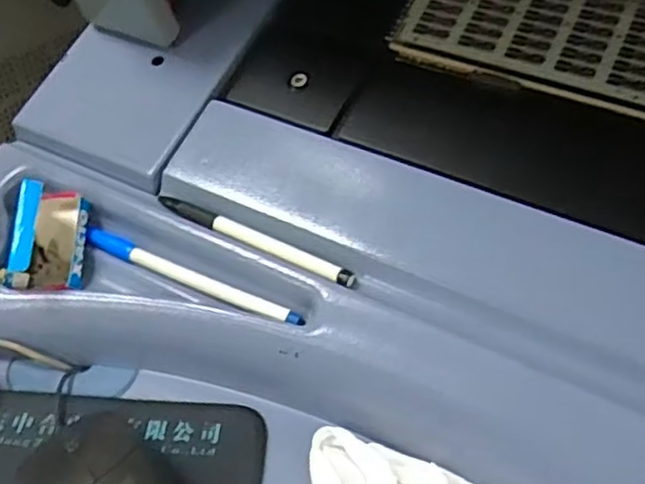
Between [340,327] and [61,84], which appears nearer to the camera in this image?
[340,327]

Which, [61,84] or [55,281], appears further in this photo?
[61,84]

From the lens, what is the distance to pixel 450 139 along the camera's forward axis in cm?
40.9

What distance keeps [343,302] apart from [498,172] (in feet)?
0.41

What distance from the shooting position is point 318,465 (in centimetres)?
36.1

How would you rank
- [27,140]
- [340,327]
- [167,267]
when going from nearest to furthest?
[340,327], [167,267], [27,140]

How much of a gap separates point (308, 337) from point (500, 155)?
158 mm

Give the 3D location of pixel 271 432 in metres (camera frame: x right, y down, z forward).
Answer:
(-0.029, 0.106, 0.379)

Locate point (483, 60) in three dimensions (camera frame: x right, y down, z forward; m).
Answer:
(0.099, -0.111, 0.415)

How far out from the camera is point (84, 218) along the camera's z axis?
0.42 m

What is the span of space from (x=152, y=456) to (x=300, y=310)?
107 millimetres

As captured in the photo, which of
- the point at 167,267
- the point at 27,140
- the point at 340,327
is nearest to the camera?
the point at 340,327

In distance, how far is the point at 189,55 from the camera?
0.46 m

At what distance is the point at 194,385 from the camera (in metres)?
0.40

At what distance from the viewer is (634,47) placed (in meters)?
0.40

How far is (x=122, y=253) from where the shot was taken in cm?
41.1

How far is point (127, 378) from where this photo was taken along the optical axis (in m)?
0.41

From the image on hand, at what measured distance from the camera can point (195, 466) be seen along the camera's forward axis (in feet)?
1.18

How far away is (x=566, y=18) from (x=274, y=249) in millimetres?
229

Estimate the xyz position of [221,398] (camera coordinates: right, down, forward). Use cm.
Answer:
(-6.0, 9.2, 39.9)

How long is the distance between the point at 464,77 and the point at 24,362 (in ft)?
1.05

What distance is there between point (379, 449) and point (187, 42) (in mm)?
298

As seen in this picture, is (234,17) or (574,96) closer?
(574,96)
